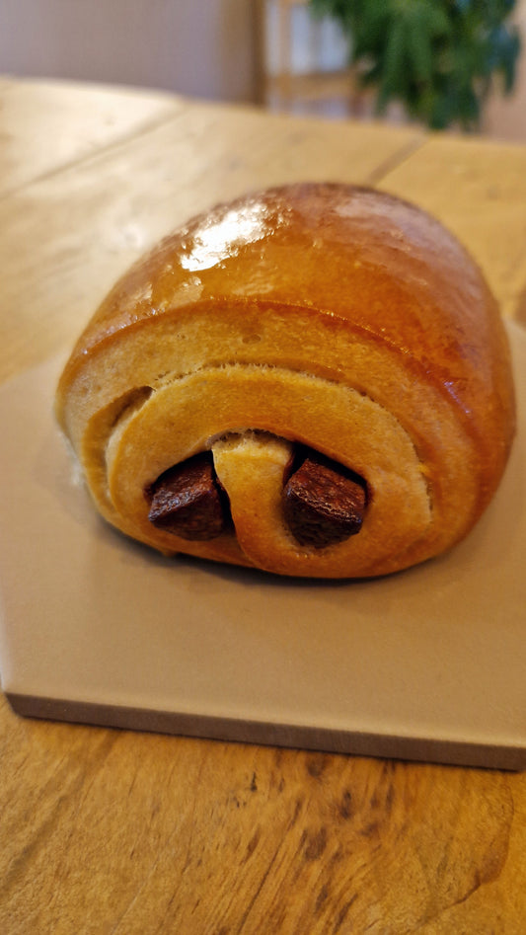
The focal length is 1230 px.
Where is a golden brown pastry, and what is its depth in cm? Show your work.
Position in the image: (297, 389)
Edge pixels: (60, 413), (506, 361)
Span in the image = sqrt((506 - 60)^2 + (413 - 361)^2) = 449 px
Actual span: about 8.3 cm
Depth = focal length * actual span / span in the image = 1230 * 8.3 / 449 = 22.7 cm
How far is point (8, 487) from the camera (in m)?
0.265
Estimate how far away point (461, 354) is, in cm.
22.4
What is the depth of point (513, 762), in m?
0.212
